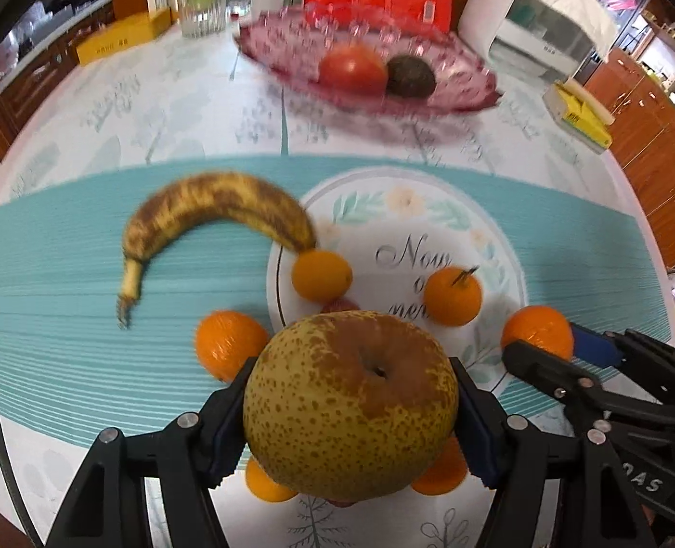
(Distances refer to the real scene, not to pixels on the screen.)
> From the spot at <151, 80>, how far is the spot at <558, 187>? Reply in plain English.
About 0.544 metres apart.
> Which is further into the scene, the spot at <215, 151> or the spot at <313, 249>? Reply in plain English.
It's the spot at <215, 151>.
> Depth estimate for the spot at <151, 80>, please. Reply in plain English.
Looks like 0.268 metres.
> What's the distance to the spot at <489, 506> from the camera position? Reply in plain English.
Close to 0.142 metres.
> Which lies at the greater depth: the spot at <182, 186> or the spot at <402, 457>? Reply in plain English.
It's the spot at <182, 186>.
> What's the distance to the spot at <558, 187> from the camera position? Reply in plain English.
0.290 metres, roughly.
